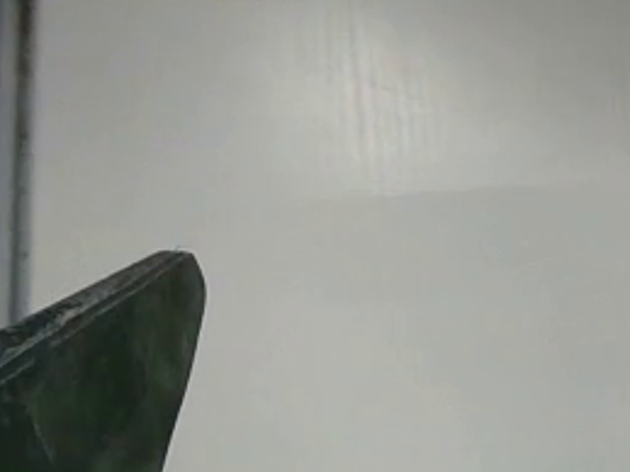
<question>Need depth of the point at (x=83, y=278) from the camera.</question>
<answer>19.2 in</answer>
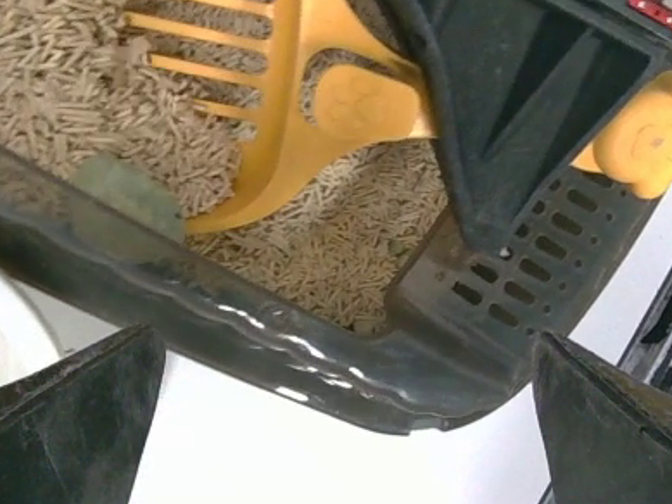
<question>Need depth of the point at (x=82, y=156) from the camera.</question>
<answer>8.0 in</answer>
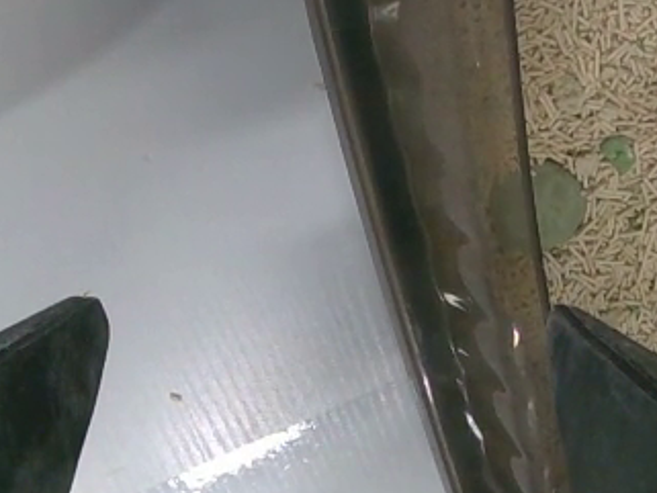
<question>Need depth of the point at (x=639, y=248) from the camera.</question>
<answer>10.2 in</answer>
